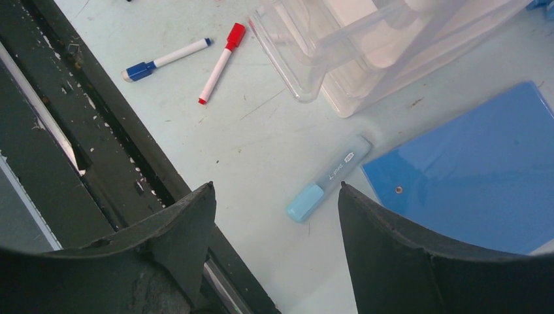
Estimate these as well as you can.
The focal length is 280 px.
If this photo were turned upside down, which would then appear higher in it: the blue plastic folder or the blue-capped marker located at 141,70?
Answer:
the blue plastic folder
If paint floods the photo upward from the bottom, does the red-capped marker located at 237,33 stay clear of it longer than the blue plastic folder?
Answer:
yes
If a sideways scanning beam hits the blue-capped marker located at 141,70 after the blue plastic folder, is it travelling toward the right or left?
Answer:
left
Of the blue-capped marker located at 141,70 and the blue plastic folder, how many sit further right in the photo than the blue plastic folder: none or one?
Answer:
none
